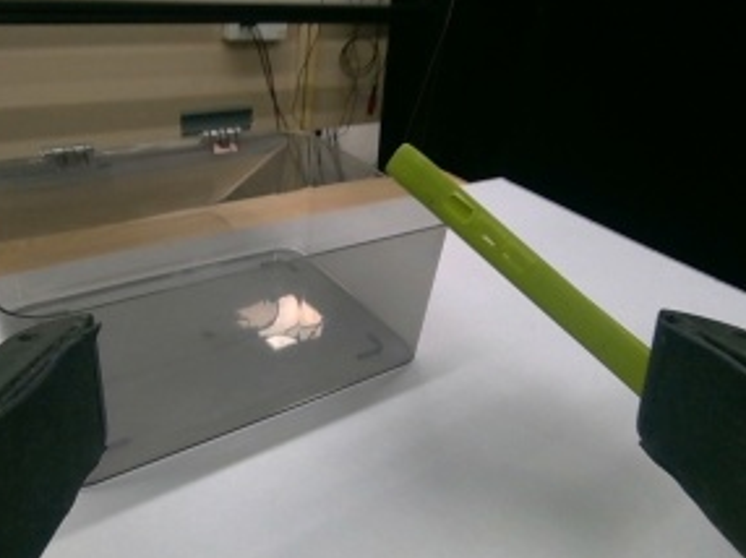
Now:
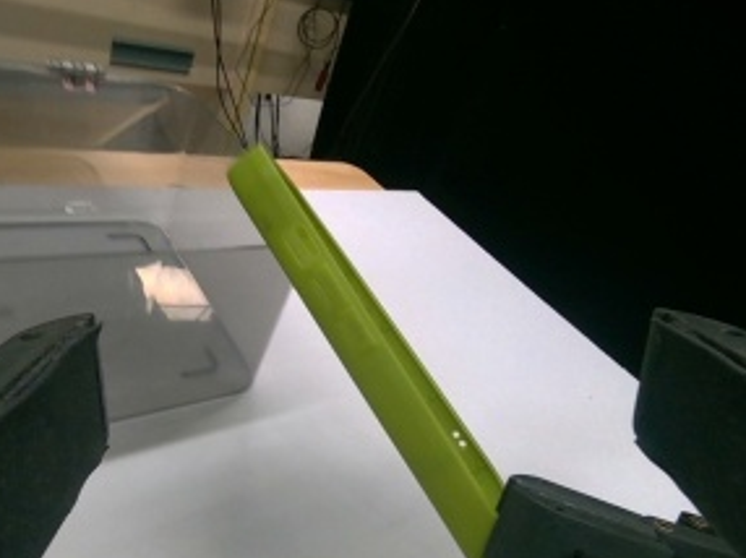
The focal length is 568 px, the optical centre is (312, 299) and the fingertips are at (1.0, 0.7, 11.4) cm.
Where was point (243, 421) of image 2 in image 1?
[418, 383]
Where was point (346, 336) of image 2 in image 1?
[511, 263]
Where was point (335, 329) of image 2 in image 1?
[501, 260]
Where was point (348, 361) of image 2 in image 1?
[523, 286]
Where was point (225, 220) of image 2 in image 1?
[358, 230]
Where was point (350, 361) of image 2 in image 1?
[526, 285]
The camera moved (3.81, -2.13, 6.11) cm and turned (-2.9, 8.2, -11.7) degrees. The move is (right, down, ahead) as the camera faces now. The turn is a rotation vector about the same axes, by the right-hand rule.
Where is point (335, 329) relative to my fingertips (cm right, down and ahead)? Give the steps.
Same point in image 1: (501, 260)
Lens distortion: small
Corrected for the turn = (501, 260) rotated by (2.9, -8.2, 11.7) degrees = (422, 263)
Shift in x = 422 − 335 = 87 px
Pixels from centre = 422 − 312 = 110 px
Depth = (focal length × move right − pixels from centre × move ahead) / shift = (568 × 3.81 − 110 × 6.11) / 87 = (2164.08 − 672.1) / 87 = 1491.98 / 87 = 17.1 cm
Right of the camera = (x − centre x) × depth / focal length = (335 − 312) × 17.1 / 568 = 0.7 cm
Down from the camera = (y − centre y) × depth / focal length = (329 − 299) × 17.1 / 568 = 0.9 cm
From the fingertips = (right, down, depth) − fingertips = (0.7, 0.9, 17.1) − (1.0, 0.7, 11.4) = (-0.3, 0.2, 5.7) cm
Is that point where the fingertips would close? no
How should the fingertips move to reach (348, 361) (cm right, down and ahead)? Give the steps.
Same point in image 1: (523, 286)
Lens distortion: small
Corrected for the turn = (523, 286) rotated by (2.9, -8.2, 11.7) degrees = (436, 292)
Shift in x = 436 − 348 = 88 px
Pixels from centre = 436 − 312 = 124 px
Depth = (focal length × move right − pixels from centre × move ahead) / shift = (568 × 3.81 − 124 × 6.11) / 88 = (2164.08 − 757.64) / 88 = 1406.44 / 88 = 16.0 cm
Right of the camera = (x − centre x) × depth / focal length = (348 − 312) × 16.0 / 568 = 1.0 cm
Down from the camera = (y − centre y) × depth / focal length = (361 − 299) × 16.0 / 568 = 1.7 cm
From the fingertips = (right, down, depth) − fingertips = (1.0, 1.7, 16.0) − (1.0, 0.7, 11.4) = (0.0, 1.0, 4.6) cm
Is that point where the fingertips would close? no
